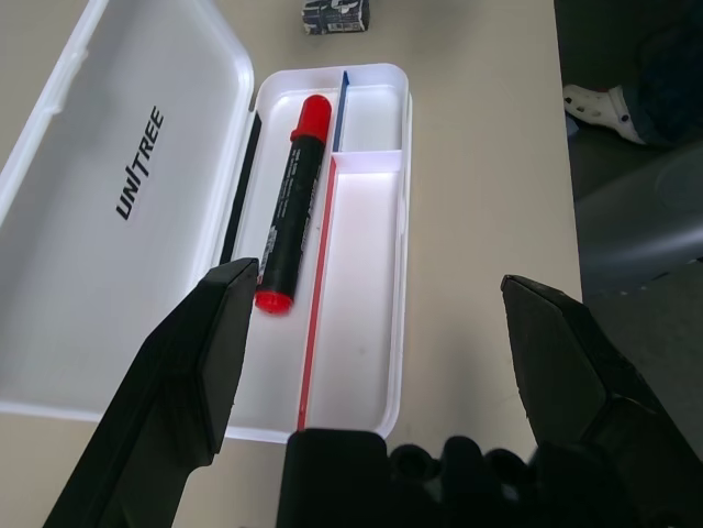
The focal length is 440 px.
At what distance from the camera does the point at (109, 218) appear (millimeters)?

about 164 mm

is the point at (105, 392) nearer to camera compared to the point at (173, 336)

no

Depth estimate for the point at (261, 103), please. Answer in millimeters.

about 249 mm

If you stretched a string from the point at (109, 218) straight to the point at (105, 392), how long would it be (millimeters)?

about 64 mm

Which is closest to the camera between the point at (546, 95) and the point at (304, 331)?

the point at (304, 331)

